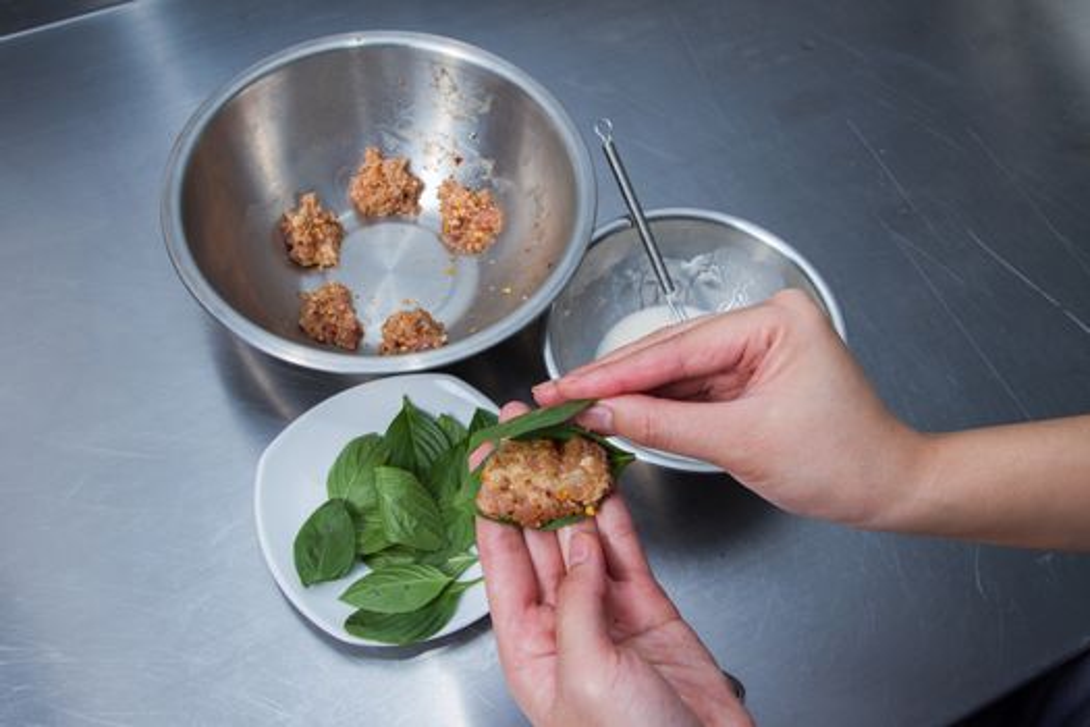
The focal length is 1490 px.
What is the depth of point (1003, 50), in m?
1.113
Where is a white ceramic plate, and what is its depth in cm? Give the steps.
Position in the image: (308, 485)
Endpoints: (295, 607), (393, 377)
Size in the image = sqrt((393 - 295)**2 + (607 - 377)**2) = 250 px
Real size ~ 13.9 cm
Depth = focal length * real size / size in the image = 1490 * 13.9 / 250 = 82.8 cm
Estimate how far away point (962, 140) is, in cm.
105.9
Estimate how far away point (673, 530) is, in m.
0.862
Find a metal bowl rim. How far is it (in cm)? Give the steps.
Position in the image: (372, 360)
Endpoints: (160, 223), (596, 190)
Size in the image = sqrt((596 - 160)**2 + (223 - 190)**2) = 437 px
Real size ~ 24.2 cm
Depth = focal length * real size / size in the image = 1490 * 24.2 / 437 = 82.5 cm
